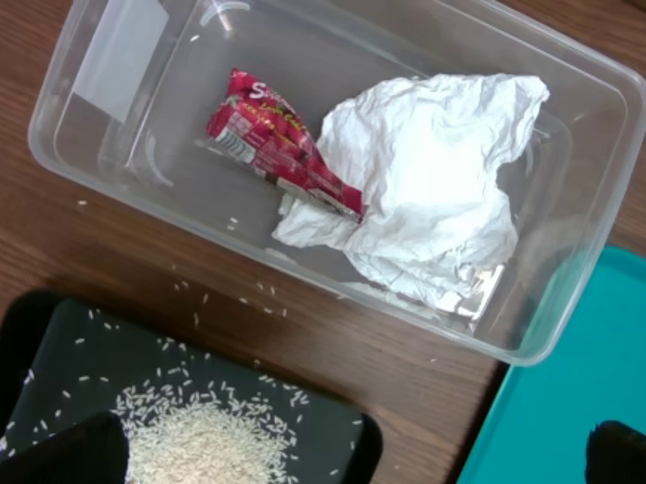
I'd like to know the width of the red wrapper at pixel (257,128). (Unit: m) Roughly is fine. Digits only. 0.04
